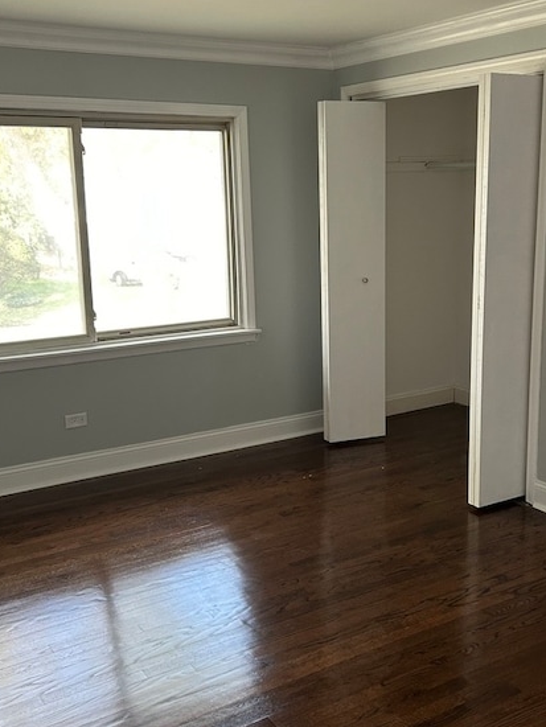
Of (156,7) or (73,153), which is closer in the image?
(156,7)

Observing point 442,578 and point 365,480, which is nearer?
point 442,578

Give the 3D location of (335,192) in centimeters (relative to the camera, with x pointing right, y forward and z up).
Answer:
(38, 478, 103)

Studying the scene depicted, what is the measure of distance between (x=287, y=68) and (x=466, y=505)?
113 inches

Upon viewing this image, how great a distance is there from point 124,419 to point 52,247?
108cm

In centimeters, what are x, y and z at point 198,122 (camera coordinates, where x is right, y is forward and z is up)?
(-44, 482, 146)

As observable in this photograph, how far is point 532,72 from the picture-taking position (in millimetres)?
3782

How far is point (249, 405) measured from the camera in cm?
517

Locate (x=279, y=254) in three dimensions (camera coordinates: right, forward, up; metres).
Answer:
(0.05, 5.13, 0.70)

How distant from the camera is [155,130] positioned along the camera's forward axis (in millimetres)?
4713

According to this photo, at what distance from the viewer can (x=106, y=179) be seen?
4.58 meters

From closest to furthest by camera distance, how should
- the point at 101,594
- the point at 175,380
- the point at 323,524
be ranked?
1. the point at 101,594
2. the point at 323,524
3. the point at 175,380

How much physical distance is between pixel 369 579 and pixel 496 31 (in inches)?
108

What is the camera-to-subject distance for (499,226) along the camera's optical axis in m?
3.76

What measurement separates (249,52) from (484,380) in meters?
2.45

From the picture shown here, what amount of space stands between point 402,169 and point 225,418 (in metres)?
2.16

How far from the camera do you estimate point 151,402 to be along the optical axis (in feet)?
15.9

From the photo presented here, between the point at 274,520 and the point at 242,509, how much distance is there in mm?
229

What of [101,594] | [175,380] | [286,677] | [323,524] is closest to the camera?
[286,677]

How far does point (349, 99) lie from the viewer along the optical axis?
505cm

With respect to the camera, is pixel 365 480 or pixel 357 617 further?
pixel 365 480

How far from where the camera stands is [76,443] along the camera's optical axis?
15.3ft

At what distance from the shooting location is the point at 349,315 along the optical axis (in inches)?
196
